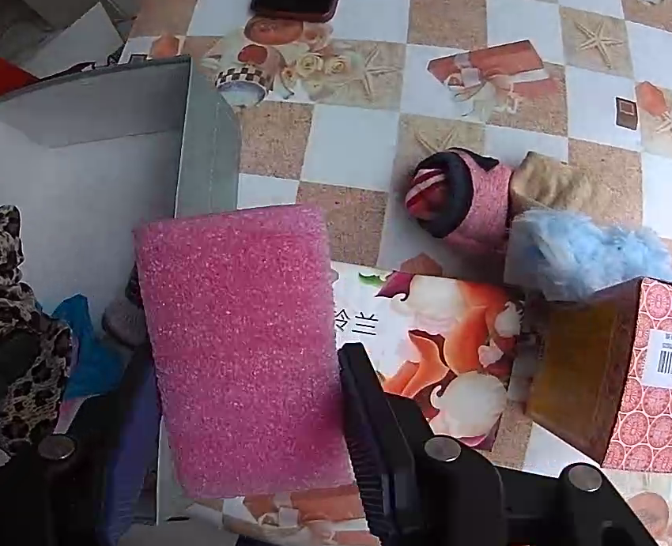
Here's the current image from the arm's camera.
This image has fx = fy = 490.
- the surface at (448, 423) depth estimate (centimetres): 25.6
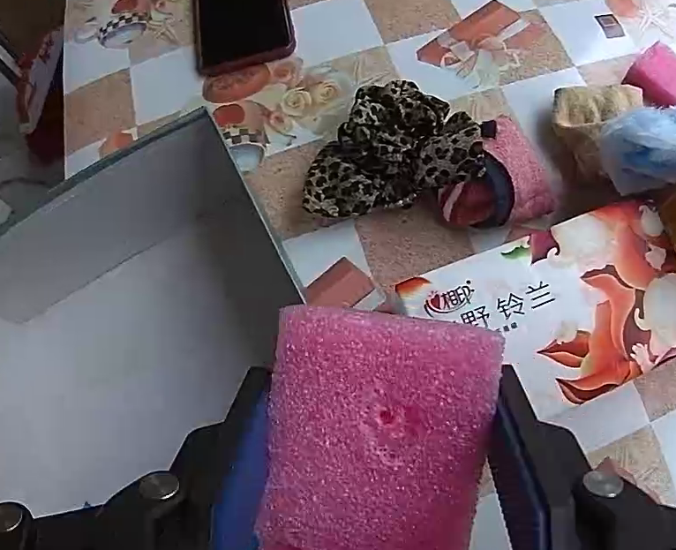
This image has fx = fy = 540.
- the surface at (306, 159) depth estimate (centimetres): 36.2
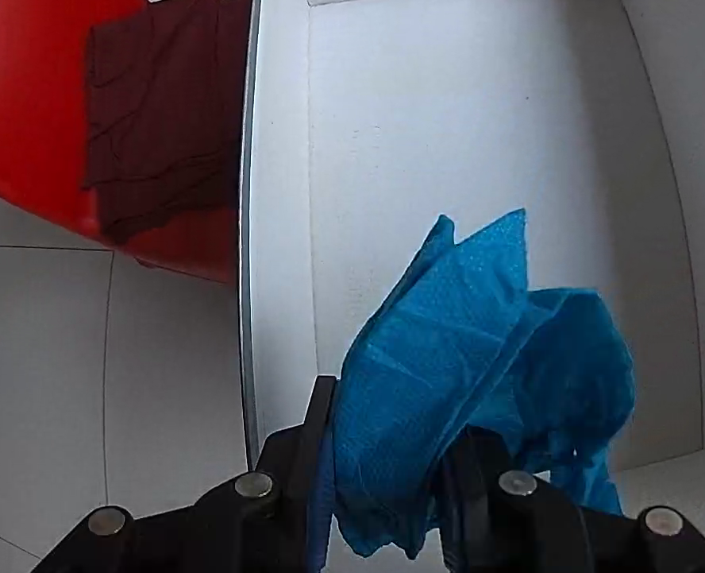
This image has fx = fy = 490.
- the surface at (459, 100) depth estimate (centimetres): 24.1
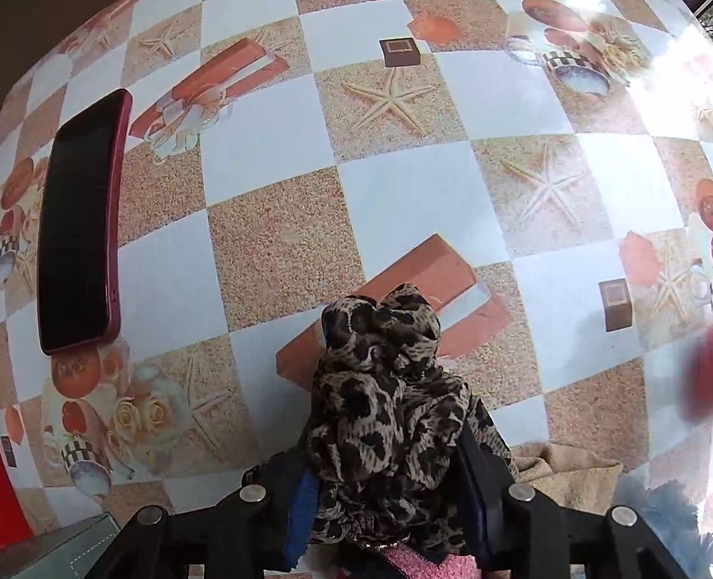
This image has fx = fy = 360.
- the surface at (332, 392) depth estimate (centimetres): 8.6
